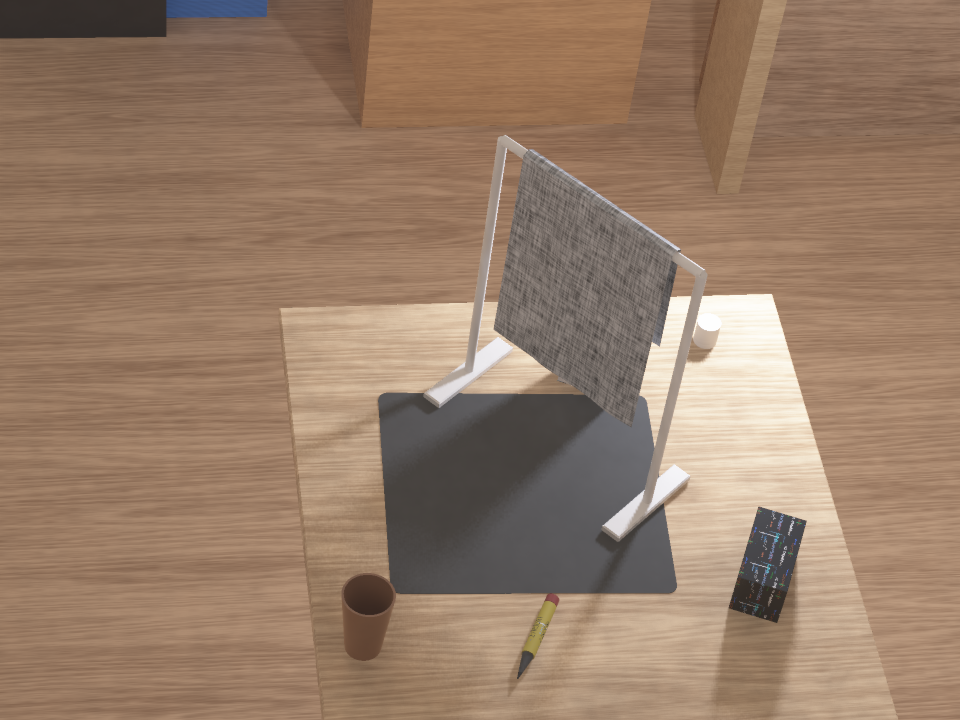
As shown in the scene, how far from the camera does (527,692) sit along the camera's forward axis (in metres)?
3.10

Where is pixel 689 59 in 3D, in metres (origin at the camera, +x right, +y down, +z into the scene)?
(0.468, -0.671, 5.361)

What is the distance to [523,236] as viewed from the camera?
3185 millimetres

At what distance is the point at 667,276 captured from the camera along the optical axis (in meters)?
3.03

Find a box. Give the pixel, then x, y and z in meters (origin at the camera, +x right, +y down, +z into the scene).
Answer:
[767,564], at (0.383, 0.272, 3.196)

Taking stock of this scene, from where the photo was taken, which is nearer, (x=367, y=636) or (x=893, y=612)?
(x=367, y=636)

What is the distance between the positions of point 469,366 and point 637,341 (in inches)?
14.95

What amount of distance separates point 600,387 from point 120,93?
216.0 cm

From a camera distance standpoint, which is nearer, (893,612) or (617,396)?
(617,396)

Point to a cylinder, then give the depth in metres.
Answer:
(707, 331), 3.522 metres

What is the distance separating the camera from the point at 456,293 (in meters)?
4.80

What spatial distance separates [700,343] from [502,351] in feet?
0.98

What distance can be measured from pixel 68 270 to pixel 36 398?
0.34 metres

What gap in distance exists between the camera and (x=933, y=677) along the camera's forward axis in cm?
427.9

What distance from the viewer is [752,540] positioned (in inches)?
126.82

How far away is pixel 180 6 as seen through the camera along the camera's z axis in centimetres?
525.1

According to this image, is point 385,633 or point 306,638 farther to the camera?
point 306,638

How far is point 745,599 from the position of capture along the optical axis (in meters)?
3.21

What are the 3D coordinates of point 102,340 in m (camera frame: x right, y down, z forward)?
(-0.726, -0.038, 4.618)
